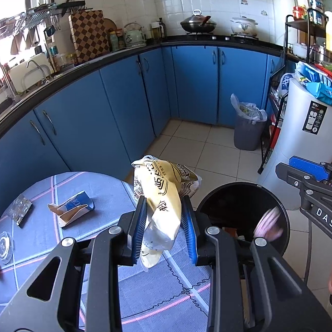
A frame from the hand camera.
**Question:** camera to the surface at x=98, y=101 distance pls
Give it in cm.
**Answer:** 66.8cm

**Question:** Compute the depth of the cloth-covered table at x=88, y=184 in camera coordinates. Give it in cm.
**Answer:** 29.9cm

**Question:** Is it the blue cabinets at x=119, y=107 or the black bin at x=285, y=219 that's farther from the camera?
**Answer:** The blue cabinets

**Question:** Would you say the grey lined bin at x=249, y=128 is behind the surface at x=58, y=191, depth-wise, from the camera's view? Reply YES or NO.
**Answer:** YES

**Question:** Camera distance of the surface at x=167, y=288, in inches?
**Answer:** 6.4in

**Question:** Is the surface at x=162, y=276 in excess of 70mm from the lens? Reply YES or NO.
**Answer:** YES

